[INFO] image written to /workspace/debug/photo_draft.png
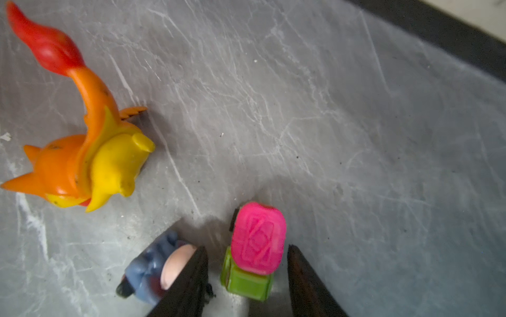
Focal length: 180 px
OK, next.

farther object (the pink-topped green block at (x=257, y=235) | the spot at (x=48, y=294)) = spot at (x=48, y=294)
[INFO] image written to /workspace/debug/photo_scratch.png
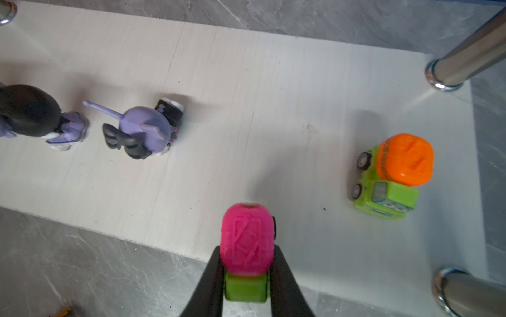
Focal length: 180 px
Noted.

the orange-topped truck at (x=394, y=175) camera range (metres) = 0.11
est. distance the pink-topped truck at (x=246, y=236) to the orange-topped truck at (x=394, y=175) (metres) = 0.10
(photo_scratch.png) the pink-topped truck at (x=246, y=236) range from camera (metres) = 0.08
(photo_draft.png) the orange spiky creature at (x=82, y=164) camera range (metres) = 0.08
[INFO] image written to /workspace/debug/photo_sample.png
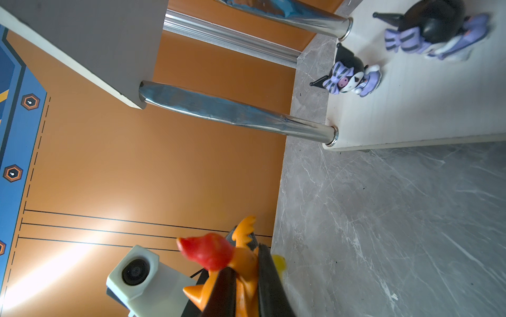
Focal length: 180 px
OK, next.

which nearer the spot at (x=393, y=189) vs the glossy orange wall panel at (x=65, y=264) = spot at (x=393, y=189)
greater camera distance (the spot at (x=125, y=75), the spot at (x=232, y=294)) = spot at (x=125, y=75)
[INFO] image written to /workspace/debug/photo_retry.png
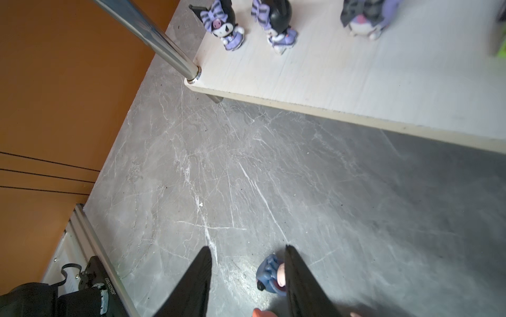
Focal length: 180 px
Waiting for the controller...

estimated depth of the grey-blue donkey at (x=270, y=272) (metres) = 0.18
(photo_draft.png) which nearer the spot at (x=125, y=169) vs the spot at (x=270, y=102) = spot at (x=125, y=169)
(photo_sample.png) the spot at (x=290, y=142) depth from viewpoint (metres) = 0.57
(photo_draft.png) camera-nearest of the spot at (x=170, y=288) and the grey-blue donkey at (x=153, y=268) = spot at (x=170, y=288)
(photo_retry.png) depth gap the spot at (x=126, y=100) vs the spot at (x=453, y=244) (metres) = 0.40
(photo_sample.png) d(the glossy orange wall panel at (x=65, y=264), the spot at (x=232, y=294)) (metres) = 0.74
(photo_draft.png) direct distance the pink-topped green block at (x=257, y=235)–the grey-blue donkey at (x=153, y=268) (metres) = 0.06
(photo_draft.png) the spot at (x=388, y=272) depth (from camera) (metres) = 0.11
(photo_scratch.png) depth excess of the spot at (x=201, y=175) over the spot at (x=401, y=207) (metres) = 0.04
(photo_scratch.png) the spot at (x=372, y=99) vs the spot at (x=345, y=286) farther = spot at (x=372, y=99)
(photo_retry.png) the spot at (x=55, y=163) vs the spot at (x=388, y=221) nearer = spot at (x=388, y=221)
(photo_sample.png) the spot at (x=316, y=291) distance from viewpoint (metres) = 0.34
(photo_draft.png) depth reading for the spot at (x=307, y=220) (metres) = 0.11
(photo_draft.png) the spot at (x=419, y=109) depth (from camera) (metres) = 0.12
